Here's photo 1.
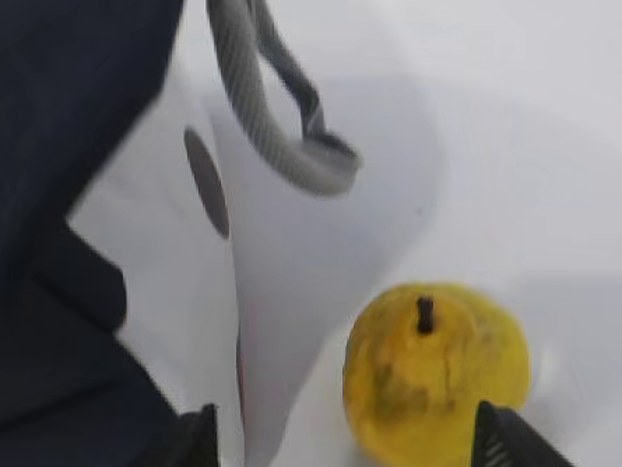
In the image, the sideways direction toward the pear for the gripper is right.
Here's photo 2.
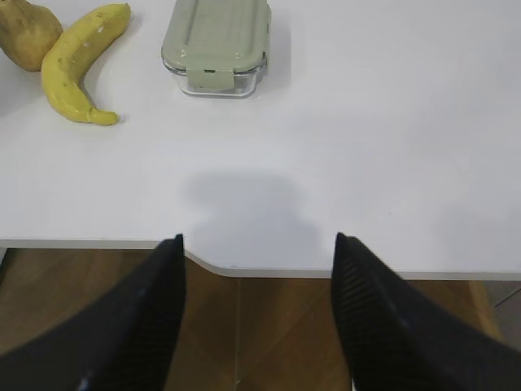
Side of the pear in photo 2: left.
